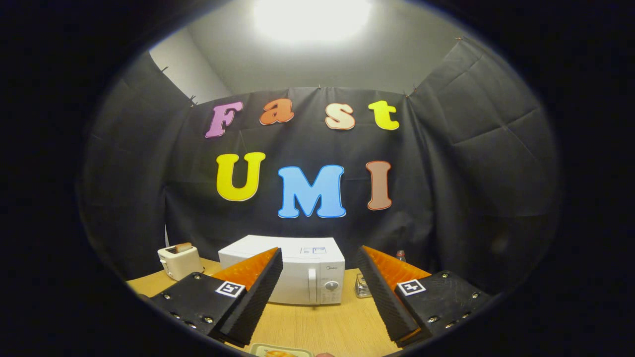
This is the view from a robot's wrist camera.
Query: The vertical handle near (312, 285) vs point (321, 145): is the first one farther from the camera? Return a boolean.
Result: false
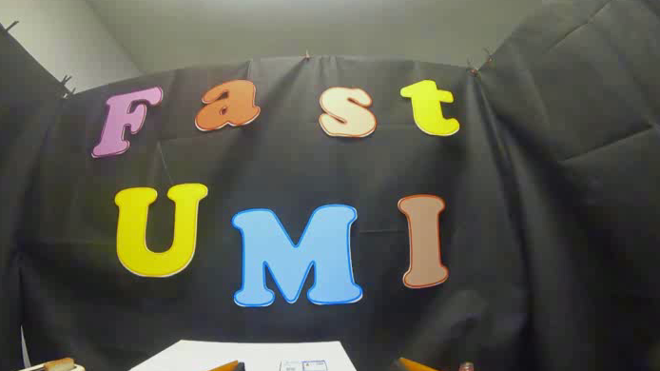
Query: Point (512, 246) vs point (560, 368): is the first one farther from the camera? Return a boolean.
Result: true
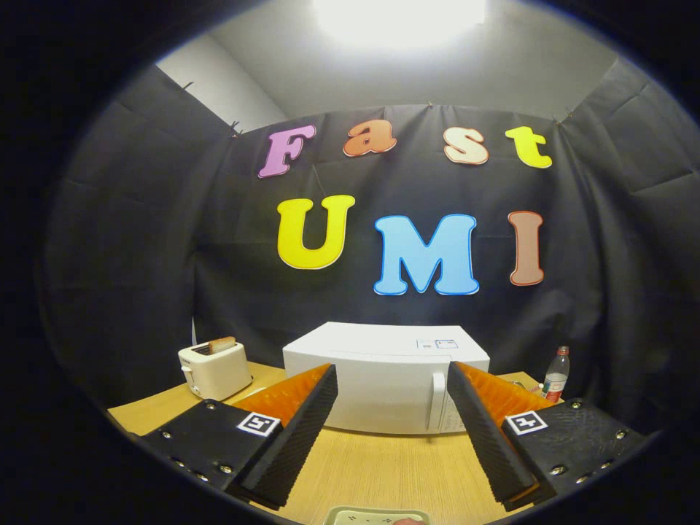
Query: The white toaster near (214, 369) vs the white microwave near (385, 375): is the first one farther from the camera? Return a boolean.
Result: true
